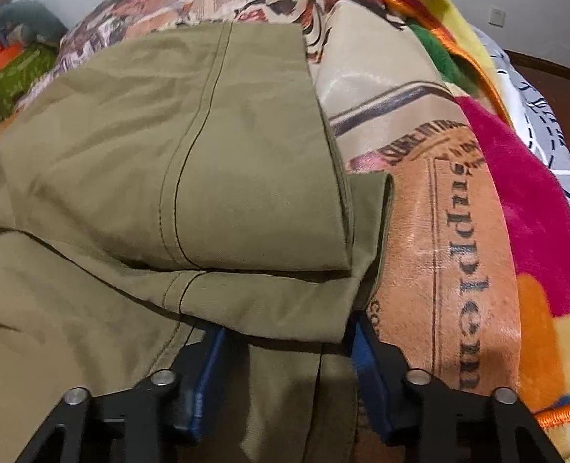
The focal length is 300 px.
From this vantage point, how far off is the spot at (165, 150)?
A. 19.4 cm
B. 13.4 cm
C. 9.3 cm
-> B. 13.4 cm
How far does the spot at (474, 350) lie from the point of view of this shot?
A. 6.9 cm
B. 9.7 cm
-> B. 9.7 cm
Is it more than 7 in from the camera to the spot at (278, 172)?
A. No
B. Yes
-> A. No
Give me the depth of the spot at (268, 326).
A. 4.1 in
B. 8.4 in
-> A. 4.1 in
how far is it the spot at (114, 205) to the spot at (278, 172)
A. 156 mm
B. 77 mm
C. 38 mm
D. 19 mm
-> B. 77 mm
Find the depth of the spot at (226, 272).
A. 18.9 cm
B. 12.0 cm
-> B. 12.0 cm
